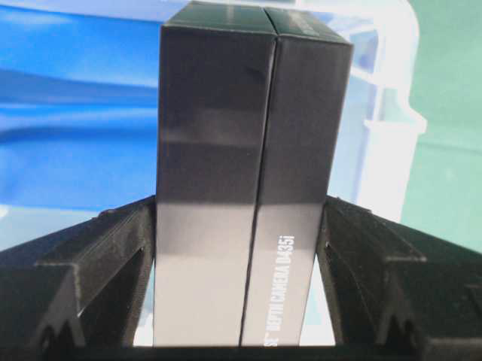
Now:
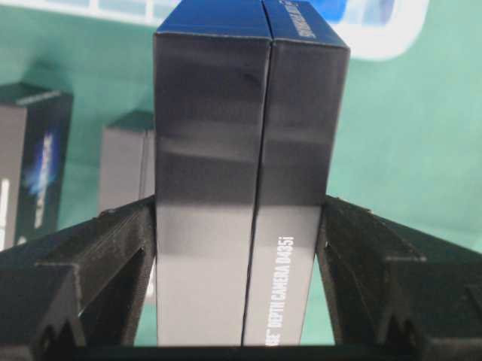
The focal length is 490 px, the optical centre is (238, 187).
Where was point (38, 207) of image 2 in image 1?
out of view
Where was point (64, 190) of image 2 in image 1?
out of view
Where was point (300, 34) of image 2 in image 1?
moved
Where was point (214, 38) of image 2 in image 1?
moved
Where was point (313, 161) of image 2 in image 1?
moved
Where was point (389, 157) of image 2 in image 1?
hidden
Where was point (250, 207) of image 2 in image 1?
moved
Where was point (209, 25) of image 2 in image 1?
moved
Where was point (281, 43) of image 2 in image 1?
moved
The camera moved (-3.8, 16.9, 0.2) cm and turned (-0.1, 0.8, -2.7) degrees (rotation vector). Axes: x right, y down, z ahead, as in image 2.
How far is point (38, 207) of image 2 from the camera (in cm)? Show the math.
Same point in image 1: out of view, so can't triangulate
Estimated depth: about 42.0 cm
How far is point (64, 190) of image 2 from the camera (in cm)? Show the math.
Same point in image 1: out of view, so can't triangulate
Estimated depth: about 46.8 cm
